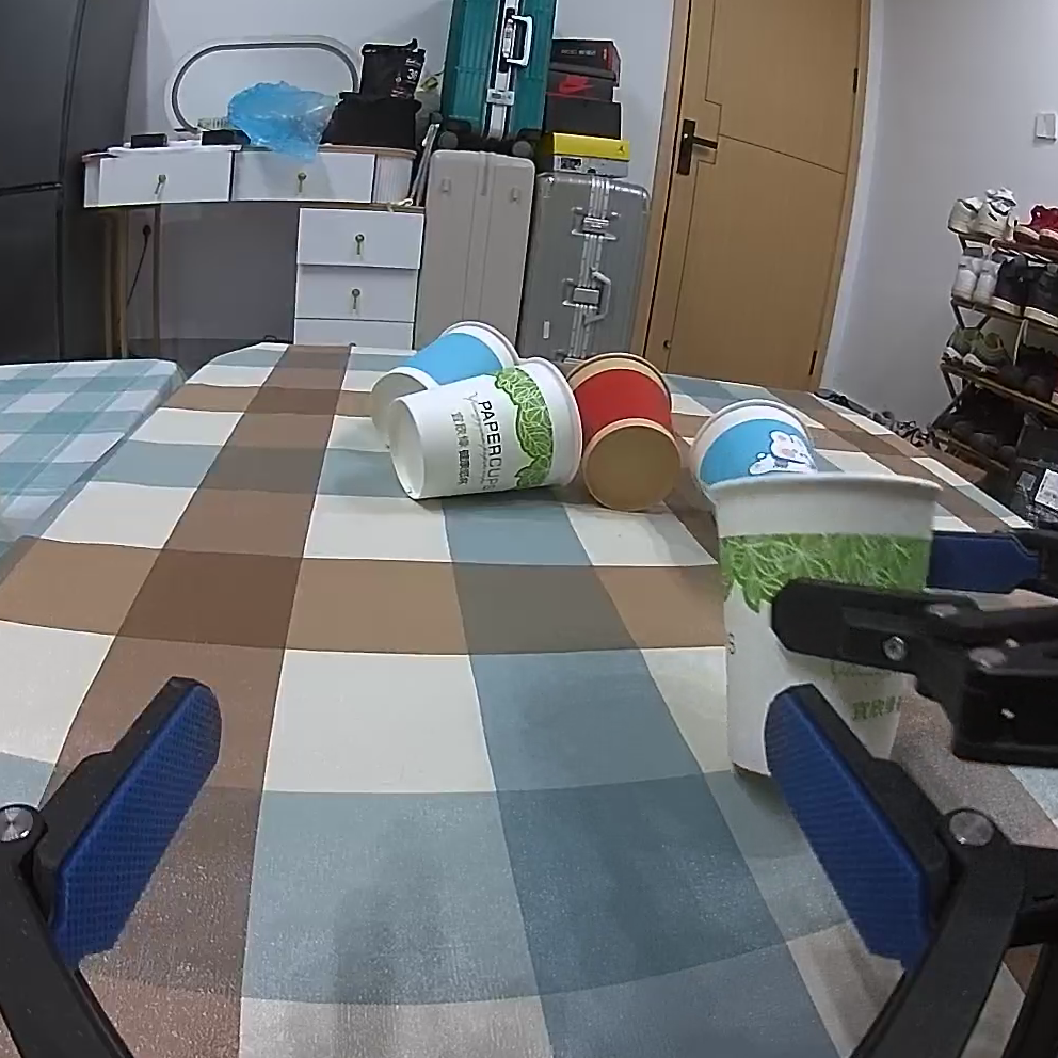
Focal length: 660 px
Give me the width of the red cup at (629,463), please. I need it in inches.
2.1in
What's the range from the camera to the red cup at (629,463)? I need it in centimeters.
38.7cm
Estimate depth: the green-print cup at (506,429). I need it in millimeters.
362mm
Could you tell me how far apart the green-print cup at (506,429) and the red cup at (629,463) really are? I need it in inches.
3.2in
